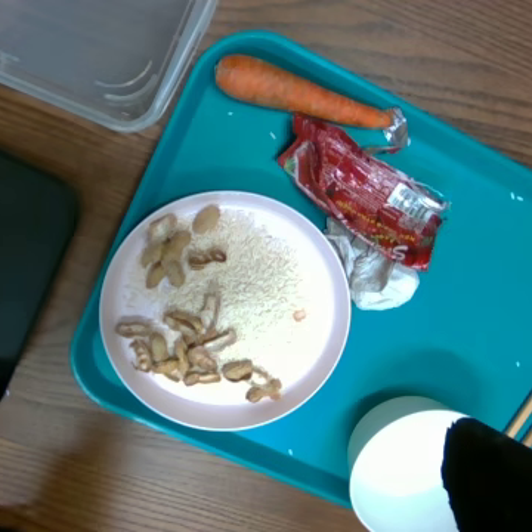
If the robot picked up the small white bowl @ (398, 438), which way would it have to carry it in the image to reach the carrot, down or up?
up
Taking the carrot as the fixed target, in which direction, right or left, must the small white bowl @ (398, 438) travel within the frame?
left
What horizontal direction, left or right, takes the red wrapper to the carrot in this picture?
left
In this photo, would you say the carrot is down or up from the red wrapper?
up
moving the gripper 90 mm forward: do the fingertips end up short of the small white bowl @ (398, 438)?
yes
